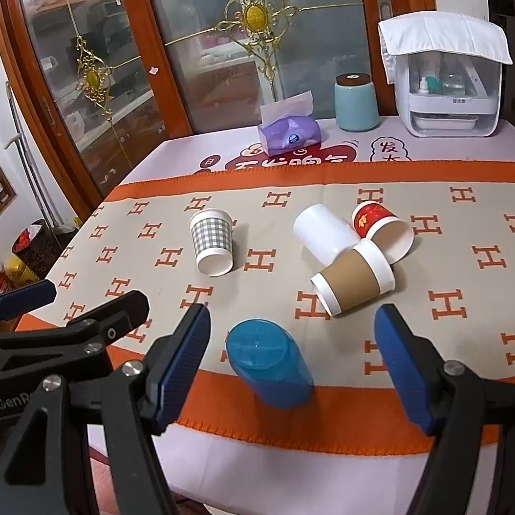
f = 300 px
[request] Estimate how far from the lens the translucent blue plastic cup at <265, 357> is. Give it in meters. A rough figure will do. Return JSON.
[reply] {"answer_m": 0.23}
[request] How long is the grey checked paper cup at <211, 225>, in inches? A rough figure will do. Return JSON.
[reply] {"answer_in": 4}
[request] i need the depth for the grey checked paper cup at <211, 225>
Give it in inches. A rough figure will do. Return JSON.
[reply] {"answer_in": 17}
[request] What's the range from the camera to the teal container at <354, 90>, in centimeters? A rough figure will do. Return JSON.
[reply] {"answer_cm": 64}
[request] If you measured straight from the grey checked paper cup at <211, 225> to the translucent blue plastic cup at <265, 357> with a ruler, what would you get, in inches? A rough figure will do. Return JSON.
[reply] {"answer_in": 10}
